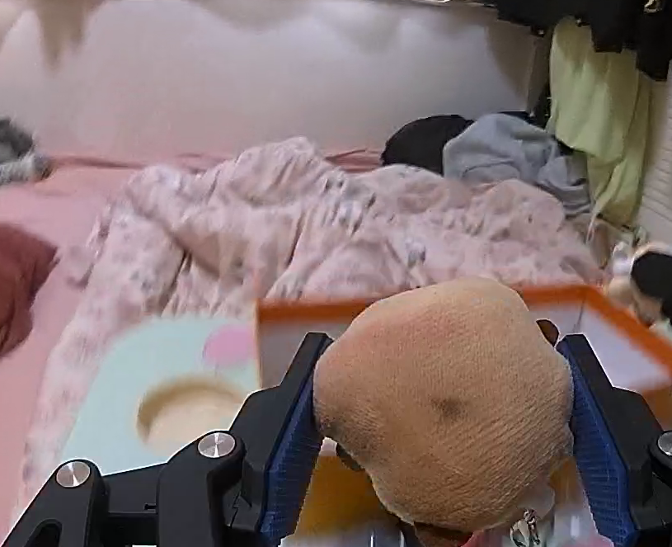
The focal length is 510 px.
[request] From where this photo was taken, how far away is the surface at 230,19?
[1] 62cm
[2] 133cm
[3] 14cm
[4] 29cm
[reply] 2
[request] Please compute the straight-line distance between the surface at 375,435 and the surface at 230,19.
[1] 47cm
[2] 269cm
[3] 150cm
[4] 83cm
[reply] 3
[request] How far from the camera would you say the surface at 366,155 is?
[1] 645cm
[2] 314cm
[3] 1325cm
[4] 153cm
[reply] 4
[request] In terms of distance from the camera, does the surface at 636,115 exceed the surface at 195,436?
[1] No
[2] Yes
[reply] 2
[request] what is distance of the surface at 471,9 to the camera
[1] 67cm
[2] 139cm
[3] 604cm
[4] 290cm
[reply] 2
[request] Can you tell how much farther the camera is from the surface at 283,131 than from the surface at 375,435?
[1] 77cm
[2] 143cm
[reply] 2
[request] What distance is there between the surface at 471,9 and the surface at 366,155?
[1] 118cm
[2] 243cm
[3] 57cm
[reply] 3
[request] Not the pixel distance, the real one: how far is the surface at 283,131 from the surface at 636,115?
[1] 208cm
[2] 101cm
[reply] 2
